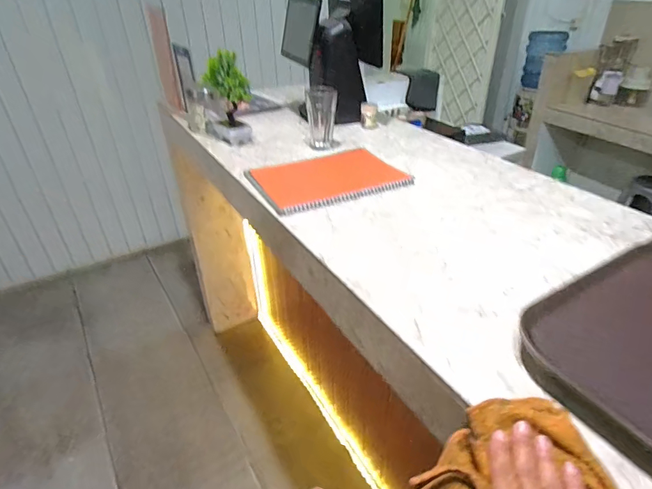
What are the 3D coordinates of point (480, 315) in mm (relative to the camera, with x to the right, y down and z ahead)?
(208, 95, 527)

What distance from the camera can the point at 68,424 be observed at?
1869 mm

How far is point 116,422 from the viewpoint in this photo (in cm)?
184.2

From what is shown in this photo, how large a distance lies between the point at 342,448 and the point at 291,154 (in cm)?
122.3

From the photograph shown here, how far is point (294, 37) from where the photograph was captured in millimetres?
1301

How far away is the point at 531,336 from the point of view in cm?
45.7

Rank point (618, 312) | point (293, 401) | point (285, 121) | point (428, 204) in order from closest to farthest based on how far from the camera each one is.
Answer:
point (618, 312)
point (428, 204)
point (285, 121)
point (293, 401)

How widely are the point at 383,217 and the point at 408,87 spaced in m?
1.57

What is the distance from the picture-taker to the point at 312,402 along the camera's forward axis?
1836mm

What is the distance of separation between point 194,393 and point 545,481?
182.5cm

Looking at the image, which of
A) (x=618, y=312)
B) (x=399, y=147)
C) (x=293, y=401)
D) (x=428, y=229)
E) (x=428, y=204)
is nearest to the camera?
(x=618, y=312)

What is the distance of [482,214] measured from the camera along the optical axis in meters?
0.77

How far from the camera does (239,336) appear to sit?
2.29m

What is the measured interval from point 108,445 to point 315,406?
865 mm

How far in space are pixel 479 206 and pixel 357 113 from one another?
63.2 cm

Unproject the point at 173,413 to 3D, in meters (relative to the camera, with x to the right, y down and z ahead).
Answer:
(-0.650, 0.725, 1.805)

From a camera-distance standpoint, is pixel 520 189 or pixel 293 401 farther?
pixel 293 401

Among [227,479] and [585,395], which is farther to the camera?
[227,479]

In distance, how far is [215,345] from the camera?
7.410ft

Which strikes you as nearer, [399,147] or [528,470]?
[528,470]

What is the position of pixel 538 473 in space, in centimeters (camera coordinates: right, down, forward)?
(18.6, 19.9, 34.2)

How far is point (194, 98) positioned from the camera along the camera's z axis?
1224mm

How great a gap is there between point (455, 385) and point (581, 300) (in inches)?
8.39
